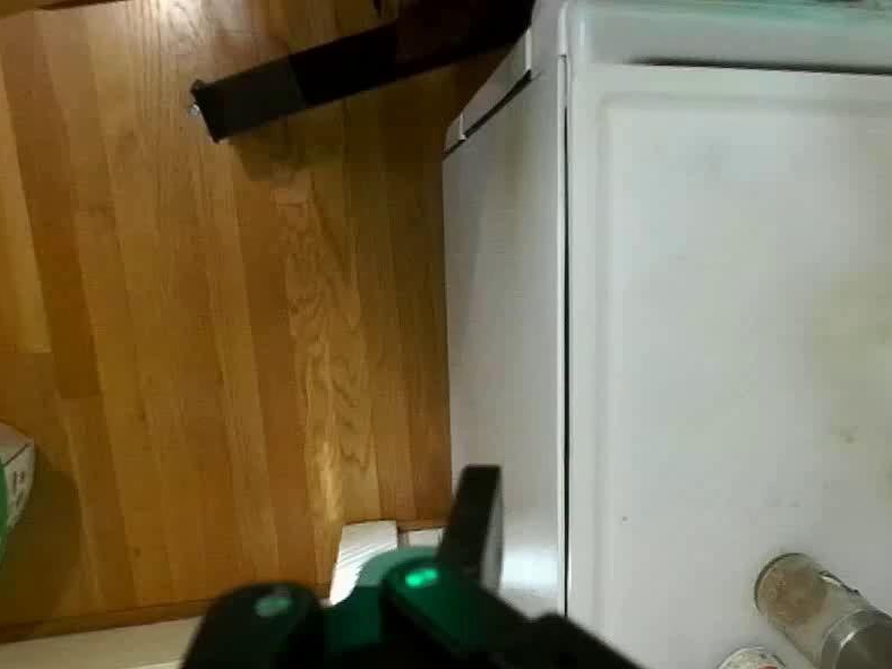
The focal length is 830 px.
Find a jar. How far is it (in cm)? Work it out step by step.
Location: (838, 629)
Edges: (808, 658), (858, 593)
Size in pixels = sqrt((858 - 808)**2 + (658 - 593)**2) = 82 px
Real size ~ 4.4 cm
Distance from the camera = focal length * real size / size in pixels = 830 * 4.4 / 82 = 44.5 cm
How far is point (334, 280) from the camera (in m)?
1.649
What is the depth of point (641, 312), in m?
0.432
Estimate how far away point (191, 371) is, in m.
1.634
